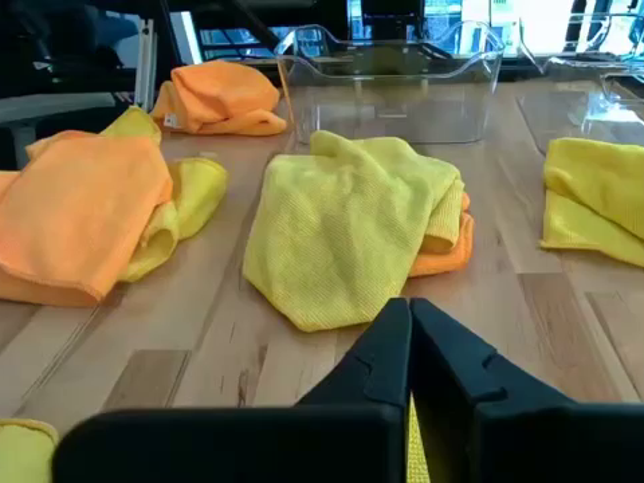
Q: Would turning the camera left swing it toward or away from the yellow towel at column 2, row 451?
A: toward
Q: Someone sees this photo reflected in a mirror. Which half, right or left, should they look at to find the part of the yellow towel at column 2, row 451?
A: right
